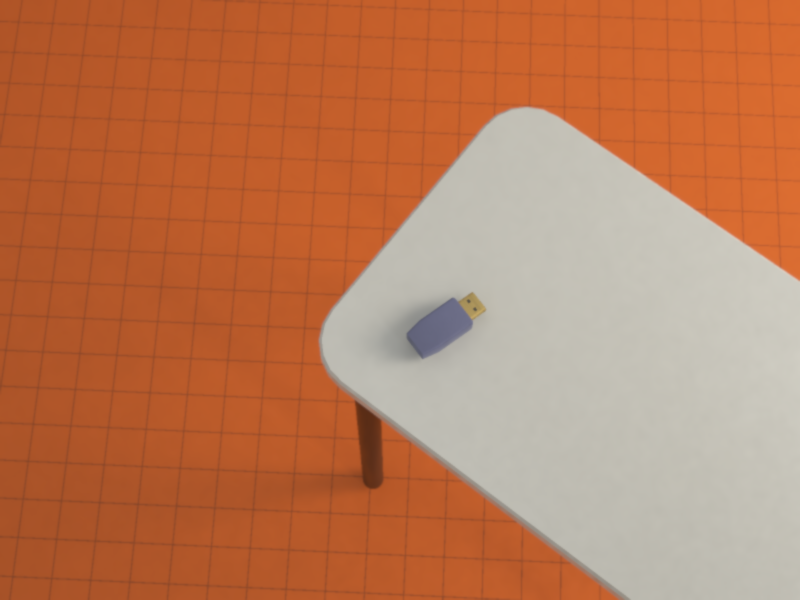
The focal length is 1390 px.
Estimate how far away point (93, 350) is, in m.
0.695
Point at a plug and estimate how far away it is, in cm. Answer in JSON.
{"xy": [444, 325], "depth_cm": 47.3}
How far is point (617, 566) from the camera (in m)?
0.454
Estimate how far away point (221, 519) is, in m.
0.668
